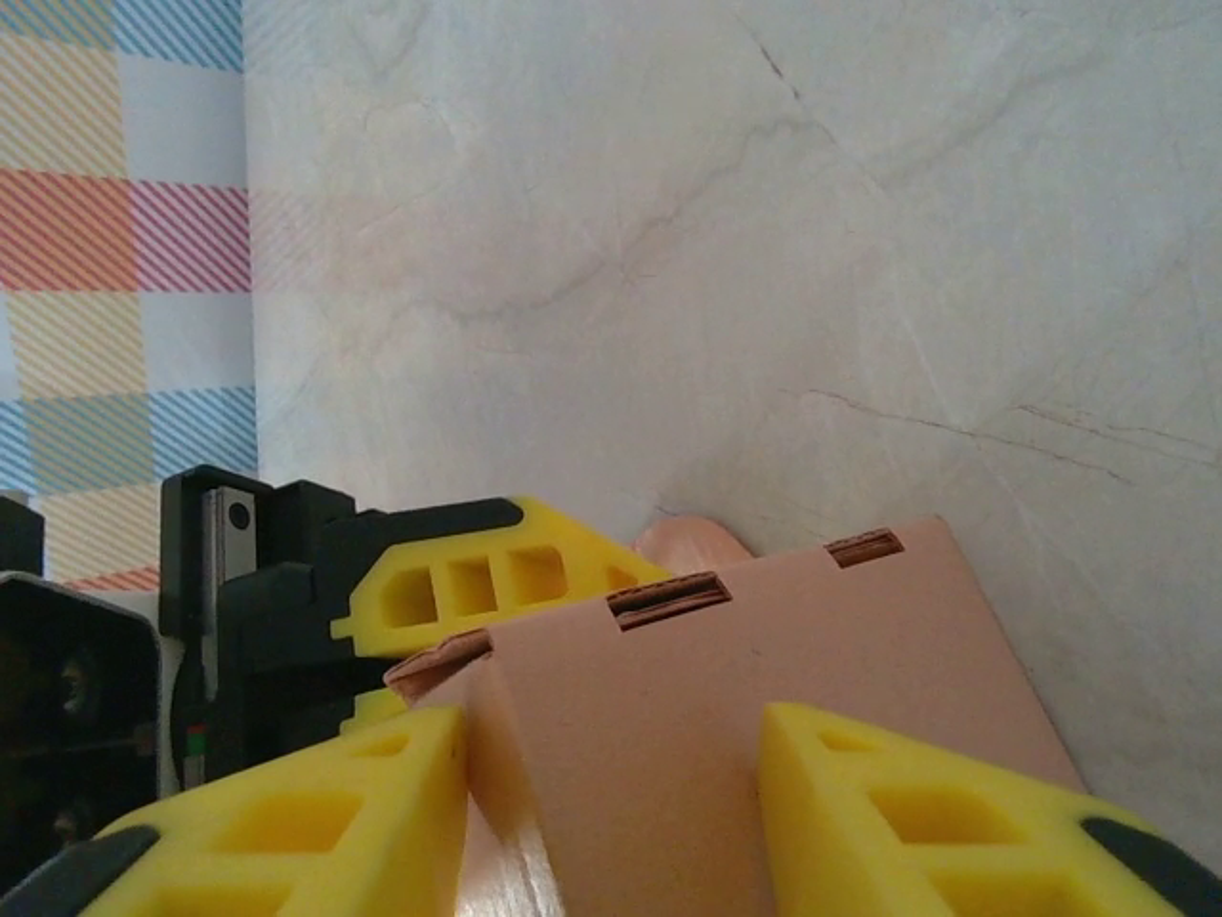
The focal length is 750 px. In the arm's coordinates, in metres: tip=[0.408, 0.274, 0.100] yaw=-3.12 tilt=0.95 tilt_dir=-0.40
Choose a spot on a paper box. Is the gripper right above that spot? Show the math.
Paper box: pixel (764, 640)
Where the gripper would land: (964, 602)
Offset right in the picture: about 0.003 m
Offset up in the picture: about 0.008 m (measured in the arm's xy plane; from this camera angle, the point appears below the landing spot)
Picture right, in the arm's axes = (cos(yaw), sin(yaw)) = (cos(-3.12), sin(-3.12)) = (-1.000, -0.022)
Picture up, in the arm's axes = (-sin(yaw), cos(yaw)) = (0.022, -1.000)
Move = offset right * picture right + offset up * picture up = 0.003 * (-1.000, -0.022) + 0.008 * (0.022, -1.000) = (-0.003, -0.008) m
New position = tip + move = (0.408, 0.274) + (-0.003, -0.008) = (0.405, 0.266) m
Length of the move = sqrt((-0.003)^2 + (-0.008)^2) = 0.009 m
Lined up (within 0.02 m)? 0.009 < 0.02, so yes
